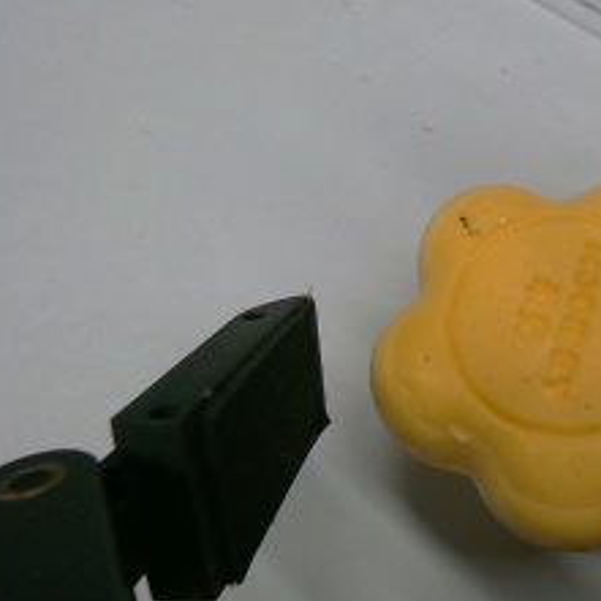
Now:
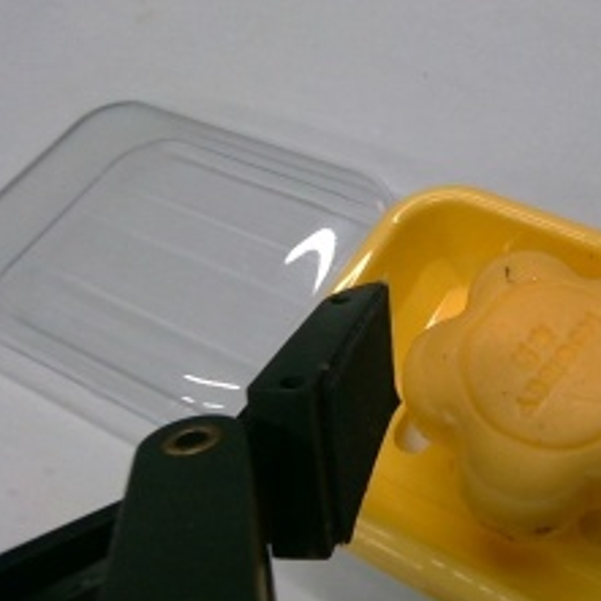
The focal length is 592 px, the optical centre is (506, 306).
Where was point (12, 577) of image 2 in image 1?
on the gripper
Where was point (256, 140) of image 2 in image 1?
out of view
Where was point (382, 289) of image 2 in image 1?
on the gripper
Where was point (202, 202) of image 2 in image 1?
out of view
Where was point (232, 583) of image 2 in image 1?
on the gripper
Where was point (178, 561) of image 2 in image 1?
on the gripper
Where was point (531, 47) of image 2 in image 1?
out of view
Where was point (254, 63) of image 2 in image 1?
out of view
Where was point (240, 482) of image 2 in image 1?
on the gripper
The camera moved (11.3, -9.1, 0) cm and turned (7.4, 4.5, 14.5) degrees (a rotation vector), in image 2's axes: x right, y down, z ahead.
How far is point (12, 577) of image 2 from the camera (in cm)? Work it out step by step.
Match in image 1: it moves with the camera, so can't triangulate
Depth ≈ 6.0 cm
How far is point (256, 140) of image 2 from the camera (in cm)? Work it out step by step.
Match in image 1: out of view, so can't triangulate
Depth ≈ 22.8 cm
